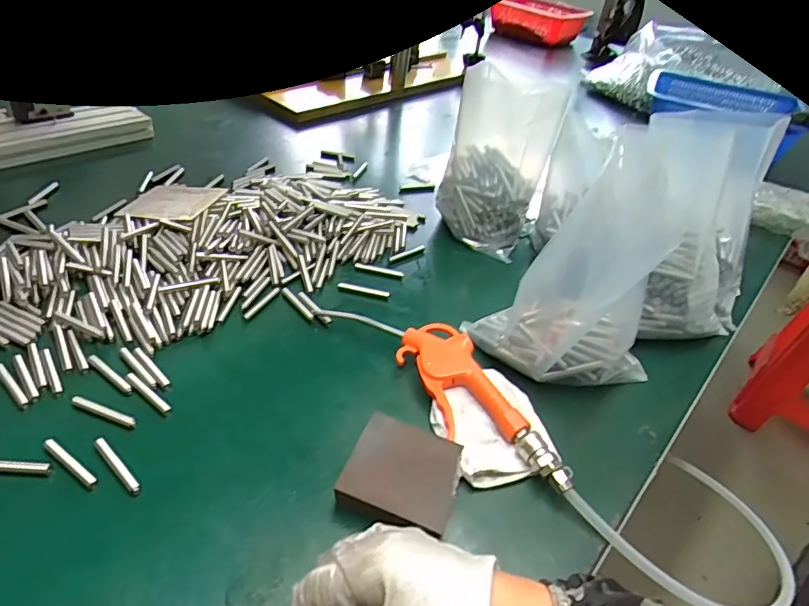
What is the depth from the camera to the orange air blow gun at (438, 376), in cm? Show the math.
Edge pixels: (323, 311), (571, 486)
Actual size across the view ≈ 27.3 cm
Size in the image = √((571 − 323)² + (486 − 311)²) = 304 px
Focal length ≈ 530 px
Distance = focal length × actual size ÷ size in the image = 530 × 27.3 ÷ 304 = 47.6 cm
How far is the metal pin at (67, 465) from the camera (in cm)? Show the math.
Edge pixels: (44, 440), (94, 486)
Actual size across the view ≈ 4.9 cm
Size in the image = √((94 − 44)² + (486 − 440)²) = 68 px
Distance = focal length × actual size ÷ size in the image = 530 × 4.9 ÷ 68 = 38.2 cm
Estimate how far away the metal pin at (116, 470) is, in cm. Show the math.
Edge pixels: (96, 439), (138, 493)
Actual size across the view ≈ 5.1 cm
Size in the image = √((138 − 96)² + (493 − 439)²) = 68 px
Distance = focal length × actual size ÷ size in the image = 530 × 5.1 ÷ 68 = 39.8 cm
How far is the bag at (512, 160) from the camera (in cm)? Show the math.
Edge pixels: (529, 79), (472, 249)
Actual size across the view ≈ 22.8 cm
Size in the image = √((529 − 472)² + (249 − 79)²) = 179 px
Distance = focal length × actual size ÷ size in the image = 530 × 22.8 ÷ 179 = 67.5 cm
